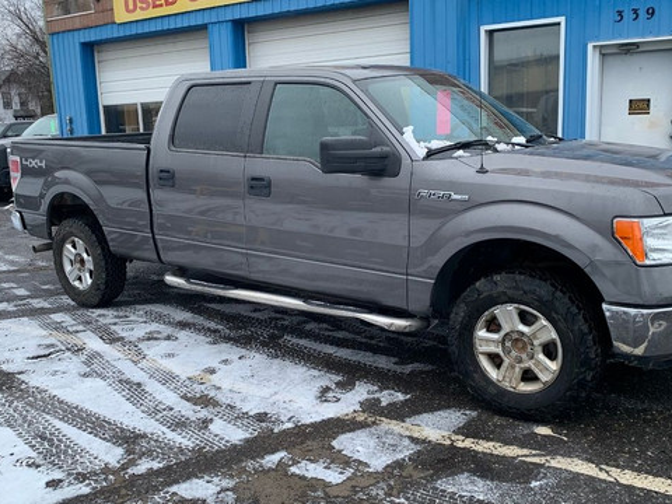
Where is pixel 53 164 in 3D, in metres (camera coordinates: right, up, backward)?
(-2.44, 0.76, -6.16)

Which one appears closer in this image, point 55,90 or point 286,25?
point 286,25

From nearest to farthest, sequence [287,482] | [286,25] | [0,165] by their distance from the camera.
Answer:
[287,482], [286,25], [0,165]

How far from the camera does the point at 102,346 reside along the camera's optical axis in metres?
5.23

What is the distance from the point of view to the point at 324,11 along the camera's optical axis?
458 inches

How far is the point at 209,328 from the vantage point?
18.5 ft

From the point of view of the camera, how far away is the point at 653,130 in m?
8.76

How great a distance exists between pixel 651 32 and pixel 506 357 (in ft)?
20.5

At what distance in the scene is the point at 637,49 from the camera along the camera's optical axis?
28.3 feet

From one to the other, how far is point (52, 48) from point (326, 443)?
49.7ft

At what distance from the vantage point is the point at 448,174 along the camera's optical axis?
153 inches

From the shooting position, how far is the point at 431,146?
13.6 feet

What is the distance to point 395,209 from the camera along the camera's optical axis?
13.3ft

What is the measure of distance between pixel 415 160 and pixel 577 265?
1.06 metres

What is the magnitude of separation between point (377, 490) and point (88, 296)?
154 inches

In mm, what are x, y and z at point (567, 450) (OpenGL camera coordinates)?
(1136, -971, -3480)

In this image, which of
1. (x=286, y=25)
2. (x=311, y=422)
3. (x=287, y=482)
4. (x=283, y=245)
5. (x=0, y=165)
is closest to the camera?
(x=287, y=482)

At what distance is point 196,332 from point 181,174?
1.25 metres

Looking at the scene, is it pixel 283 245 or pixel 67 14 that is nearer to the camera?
pixel 283 245

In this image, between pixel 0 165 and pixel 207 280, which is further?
pixel 0 165

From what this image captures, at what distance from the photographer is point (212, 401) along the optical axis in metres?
4.19

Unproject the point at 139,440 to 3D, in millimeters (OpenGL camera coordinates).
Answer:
(-1024, -981, -3705)

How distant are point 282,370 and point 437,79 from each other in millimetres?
2274
